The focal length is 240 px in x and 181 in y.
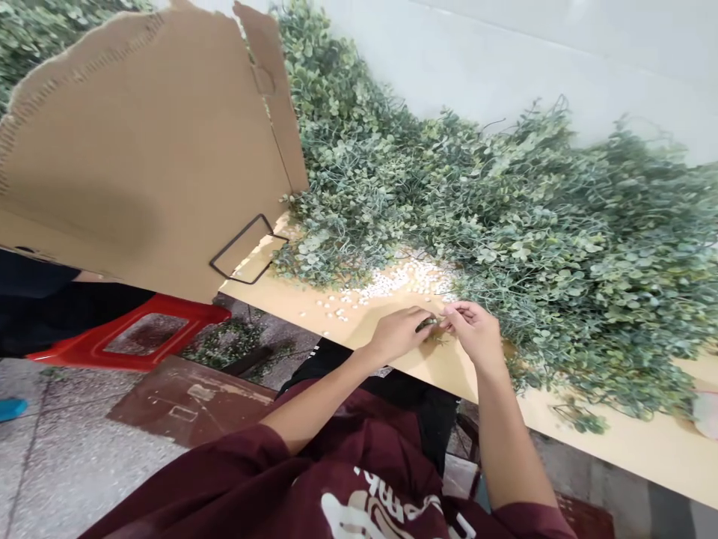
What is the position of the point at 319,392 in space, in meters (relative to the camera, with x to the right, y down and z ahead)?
(-0.053, 0.228, 0.334)

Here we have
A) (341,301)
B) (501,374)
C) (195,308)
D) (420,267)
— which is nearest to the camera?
(501,374)

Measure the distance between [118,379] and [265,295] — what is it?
1.178 metres

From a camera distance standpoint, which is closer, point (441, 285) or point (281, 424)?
point (281, 424)

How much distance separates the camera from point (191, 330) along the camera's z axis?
999 mm

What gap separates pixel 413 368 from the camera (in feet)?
1.324

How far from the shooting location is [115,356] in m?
0.761

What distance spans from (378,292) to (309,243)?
18.3 cm

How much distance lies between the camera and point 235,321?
3.789 feet

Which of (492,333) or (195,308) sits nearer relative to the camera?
(492,333)

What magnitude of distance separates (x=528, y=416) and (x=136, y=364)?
1077 millimetres

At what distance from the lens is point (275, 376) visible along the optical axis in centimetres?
105.7

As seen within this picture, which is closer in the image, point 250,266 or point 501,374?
point 501,374

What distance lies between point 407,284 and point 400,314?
0.108 metres

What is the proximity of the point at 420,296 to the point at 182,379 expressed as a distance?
0.607 metres

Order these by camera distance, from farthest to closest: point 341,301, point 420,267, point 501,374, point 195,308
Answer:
point 195,308, point 420,267, point 341,301, point 501,374

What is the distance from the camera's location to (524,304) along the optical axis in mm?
396

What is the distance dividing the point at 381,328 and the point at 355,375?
9.7 centimetres

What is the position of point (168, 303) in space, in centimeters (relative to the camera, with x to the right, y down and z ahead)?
(-62.9, 15.2, 83.0)

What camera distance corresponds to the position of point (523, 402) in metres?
0.384

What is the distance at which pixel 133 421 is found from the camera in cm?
52.6

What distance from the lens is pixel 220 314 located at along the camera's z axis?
45.34 inches

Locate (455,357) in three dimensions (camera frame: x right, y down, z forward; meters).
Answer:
(0.176, 0.210, 0.414)
